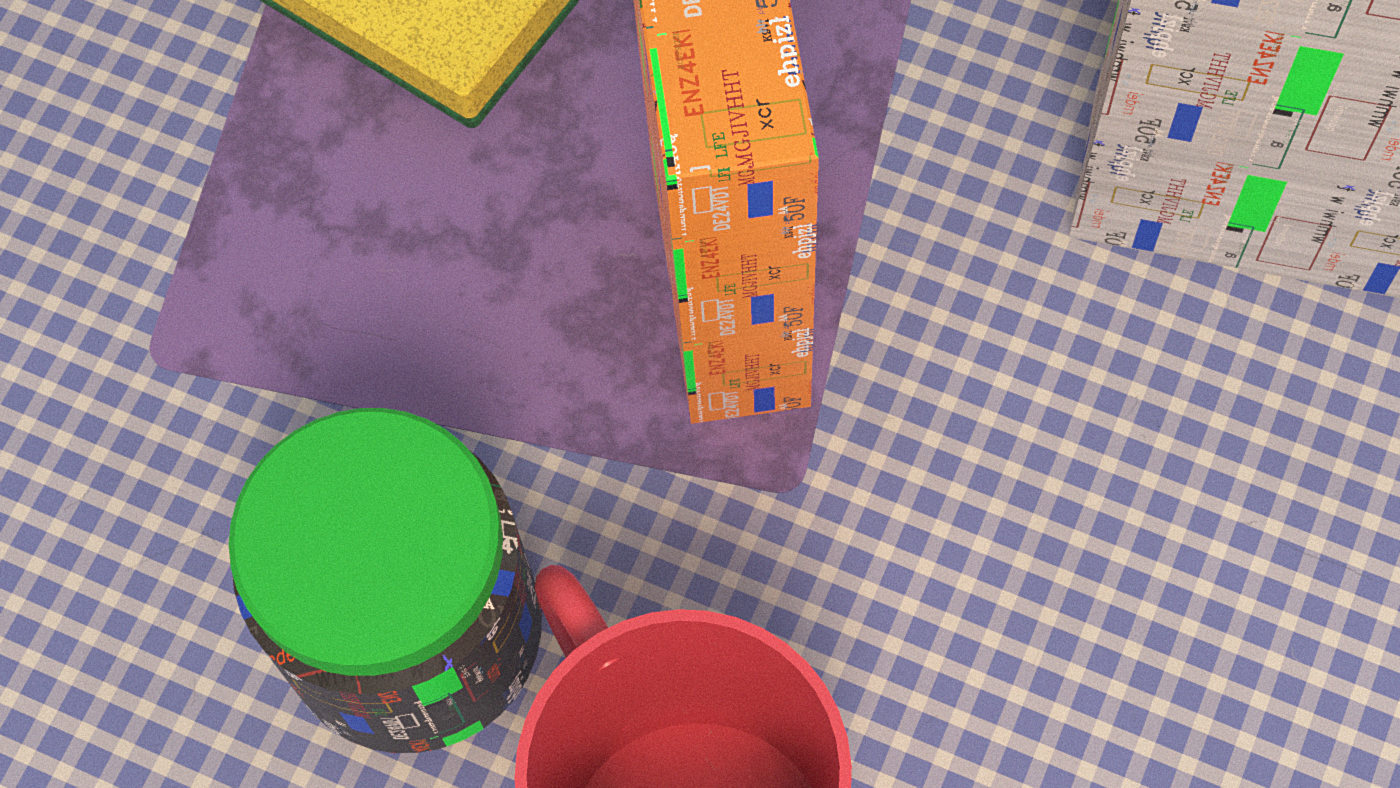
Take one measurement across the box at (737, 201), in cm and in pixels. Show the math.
True span ≈ 4.2 cm
Edges: (659, 212), (817, 190)
Apparent span = √((817 - 659)² + (212 - 190)²) = 160 px
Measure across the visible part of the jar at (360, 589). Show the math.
True span ≈ 7.8 cm
Edges: (248, 627), (519, 536)
Apparent span = √((519 - 248)² + (627 - 536)²) = 286 px
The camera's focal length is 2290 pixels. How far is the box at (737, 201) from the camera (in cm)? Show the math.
Distance = focal length × true span / apparent span = 2290 × 4.2 / 160 = 60.1 cm
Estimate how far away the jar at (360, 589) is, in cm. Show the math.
Distance = focal length × true span / apparent span = 2290 × 7.8 / 286 = 62.5 cm
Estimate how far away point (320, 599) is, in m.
0.612
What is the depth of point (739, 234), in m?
0.607
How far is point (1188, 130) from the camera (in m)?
0.671
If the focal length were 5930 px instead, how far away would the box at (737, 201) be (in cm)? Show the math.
Distance = focal length × true span / apparent span = 5930 × 4.2 / 160 = 155.7 cm
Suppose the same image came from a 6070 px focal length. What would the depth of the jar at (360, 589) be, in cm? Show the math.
Distance = focal length × true span / apparent span = 6070 × 7.8 / 286 = 165.5 cm
